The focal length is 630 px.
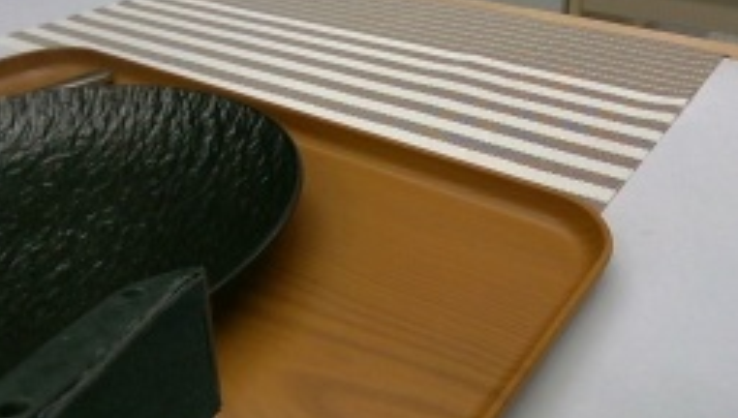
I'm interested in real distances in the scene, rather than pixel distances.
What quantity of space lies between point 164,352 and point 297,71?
34.3 cm

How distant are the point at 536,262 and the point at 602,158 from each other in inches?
3.69

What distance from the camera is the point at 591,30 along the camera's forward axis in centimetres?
44.7

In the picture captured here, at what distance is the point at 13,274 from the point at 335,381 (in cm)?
12.6

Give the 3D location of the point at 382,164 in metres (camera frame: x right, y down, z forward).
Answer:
(0.007, -0.020, 0.292)

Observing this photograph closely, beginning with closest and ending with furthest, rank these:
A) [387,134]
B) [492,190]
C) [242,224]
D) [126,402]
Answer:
1. [126,402]
2. [242,224]
3. [492,190]
4. [387,134]

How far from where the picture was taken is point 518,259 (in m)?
0.23

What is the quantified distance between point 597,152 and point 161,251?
7.81 inches

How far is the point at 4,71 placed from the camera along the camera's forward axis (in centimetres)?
41.1

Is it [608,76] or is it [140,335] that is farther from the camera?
[608,76]

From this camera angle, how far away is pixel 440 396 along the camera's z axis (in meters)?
0.18

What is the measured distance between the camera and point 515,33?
448 mm

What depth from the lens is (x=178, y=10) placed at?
533 millimetres

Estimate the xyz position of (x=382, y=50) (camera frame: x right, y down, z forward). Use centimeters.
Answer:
(1.0, -10.5, 42.9)

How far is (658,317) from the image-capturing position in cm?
20.0

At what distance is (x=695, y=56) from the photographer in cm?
39.3

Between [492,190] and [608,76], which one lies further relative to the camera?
[608,76]

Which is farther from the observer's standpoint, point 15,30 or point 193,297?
point 15,30

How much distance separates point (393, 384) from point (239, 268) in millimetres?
61

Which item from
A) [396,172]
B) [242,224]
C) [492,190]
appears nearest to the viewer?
[242,224]

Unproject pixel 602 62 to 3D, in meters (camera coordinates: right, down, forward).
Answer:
(0.150, -0.094, 0.394)

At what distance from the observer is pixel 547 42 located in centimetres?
43.0

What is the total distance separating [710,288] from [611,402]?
0.224 ft
